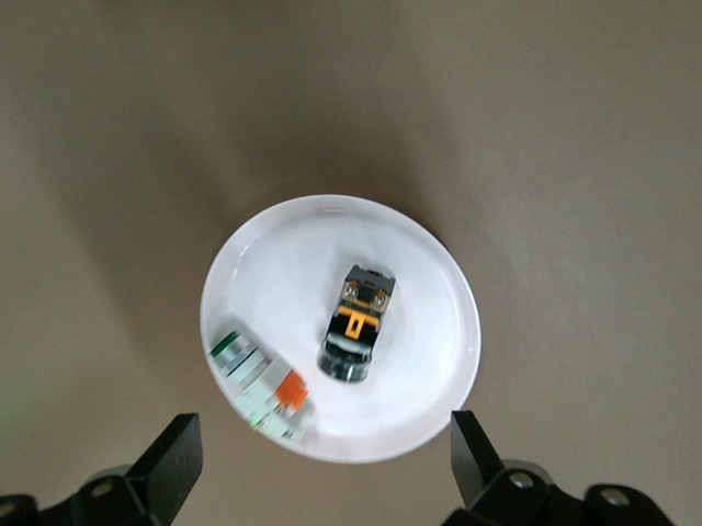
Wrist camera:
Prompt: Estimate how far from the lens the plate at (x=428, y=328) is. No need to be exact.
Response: 27 cm.

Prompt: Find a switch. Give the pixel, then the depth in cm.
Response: (x=357, y=323), 25 cm

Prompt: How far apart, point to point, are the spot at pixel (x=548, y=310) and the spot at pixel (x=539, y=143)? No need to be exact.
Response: 10 cm.

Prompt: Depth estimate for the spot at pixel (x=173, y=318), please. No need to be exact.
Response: 31 cm.

